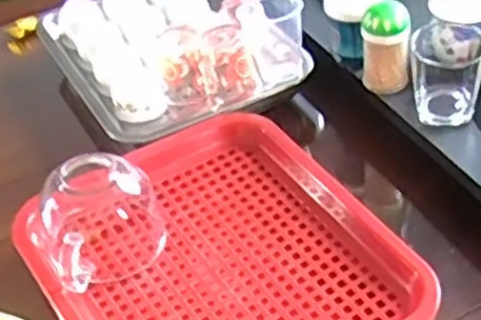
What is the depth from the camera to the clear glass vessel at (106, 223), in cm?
66.6
